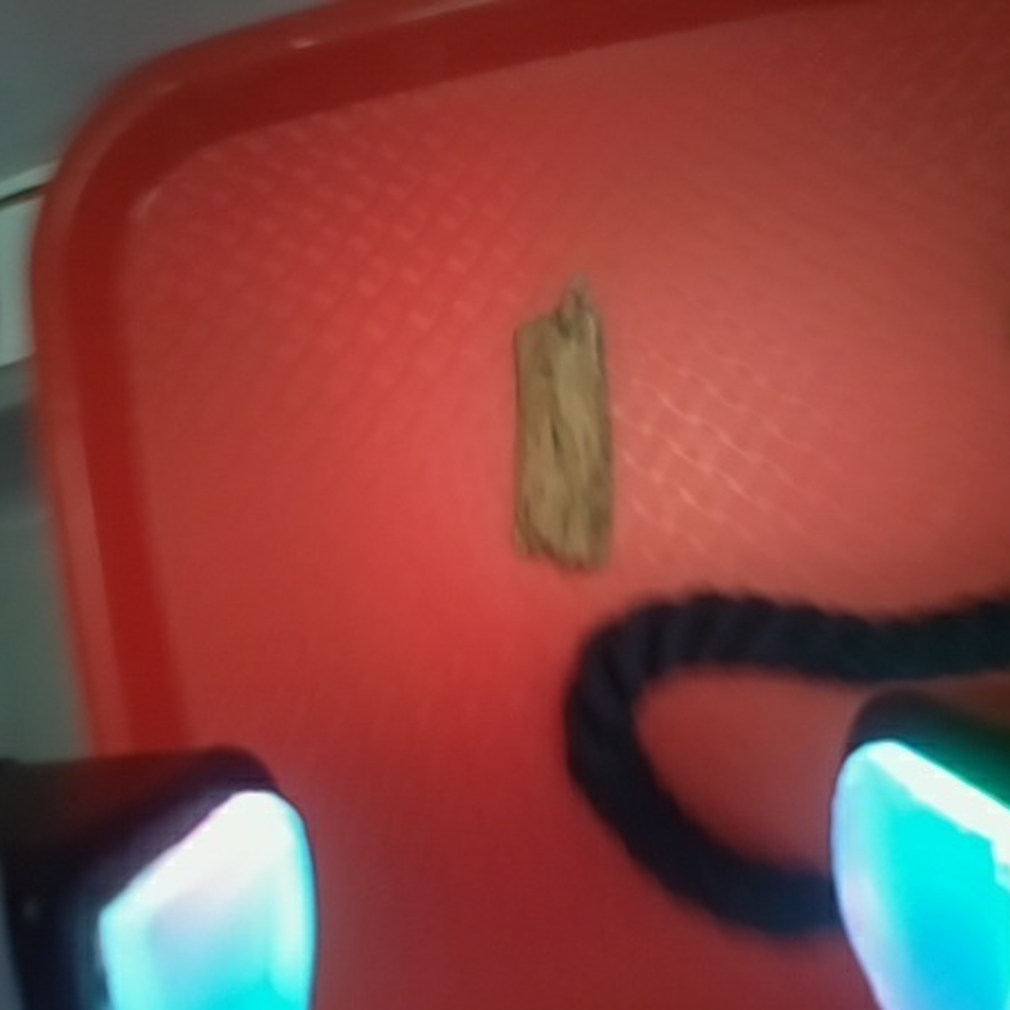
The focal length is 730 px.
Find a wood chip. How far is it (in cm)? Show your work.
Location: (564, 421)
Edges: (564, 295), (564, 564)
Apparent size = 564 - 295 = 269 px
Real size: about 6.2 cm
Distance from the camera = focal length * real size / apparent size = 730 * 6.2 / 269 = 16.8 cm
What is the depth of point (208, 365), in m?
0.177
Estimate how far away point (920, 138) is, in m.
0.175
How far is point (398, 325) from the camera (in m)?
0.176
